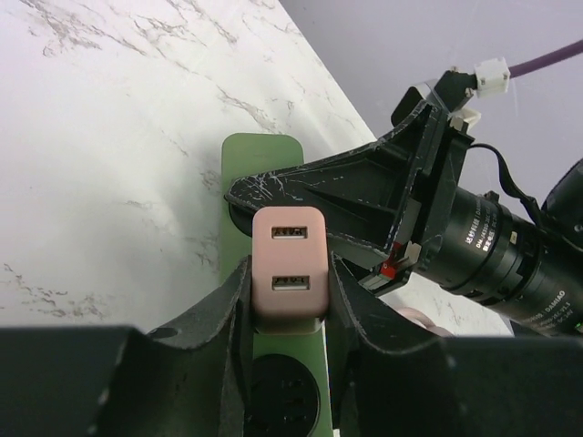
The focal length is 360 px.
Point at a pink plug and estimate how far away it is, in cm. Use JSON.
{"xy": [289, 244], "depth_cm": 12.2}
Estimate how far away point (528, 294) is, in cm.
18.8
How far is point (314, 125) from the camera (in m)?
0.33
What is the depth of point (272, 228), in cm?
12.4
